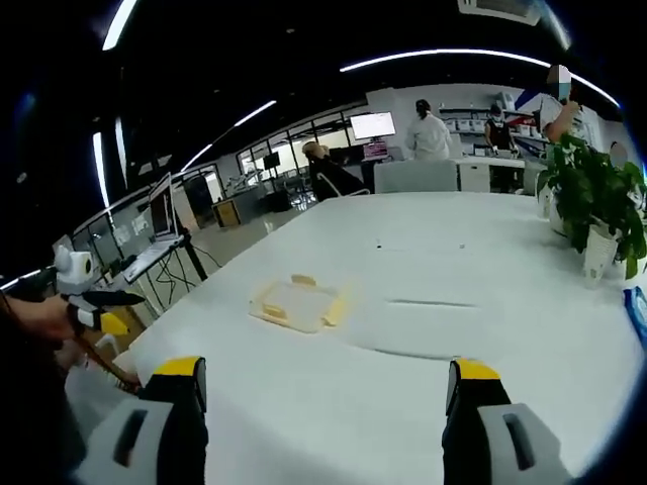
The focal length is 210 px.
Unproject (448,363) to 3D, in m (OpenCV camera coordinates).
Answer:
(0.152, 0.128, 0.208)

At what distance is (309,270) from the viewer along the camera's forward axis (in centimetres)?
51.0

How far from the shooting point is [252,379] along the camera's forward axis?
0.26 metres

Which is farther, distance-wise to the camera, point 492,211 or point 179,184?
point 179,184

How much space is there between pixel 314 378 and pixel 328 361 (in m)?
0.03

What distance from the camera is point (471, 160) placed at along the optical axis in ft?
6.84

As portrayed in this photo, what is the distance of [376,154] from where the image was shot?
2665 millimetres

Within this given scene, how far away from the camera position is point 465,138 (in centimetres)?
330.3

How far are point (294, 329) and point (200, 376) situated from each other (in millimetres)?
264

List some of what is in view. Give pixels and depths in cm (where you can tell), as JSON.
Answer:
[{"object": "plant", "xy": [596, 202]}, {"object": "container", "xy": [295, 303], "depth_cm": 40.0}]

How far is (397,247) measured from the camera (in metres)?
0.50

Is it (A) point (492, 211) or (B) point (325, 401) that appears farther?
(A) point (492, 211)

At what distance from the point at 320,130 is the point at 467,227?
18.581ft

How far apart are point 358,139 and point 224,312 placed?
9.370ft

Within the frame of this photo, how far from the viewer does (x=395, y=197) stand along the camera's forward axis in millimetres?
927

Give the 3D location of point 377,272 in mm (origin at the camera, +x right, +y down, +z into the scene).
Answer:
(107, 26, 428)

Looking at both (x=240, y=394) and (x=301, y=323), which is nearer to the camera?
(x=240, y=394)

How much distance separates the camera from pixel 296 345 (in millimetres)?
308
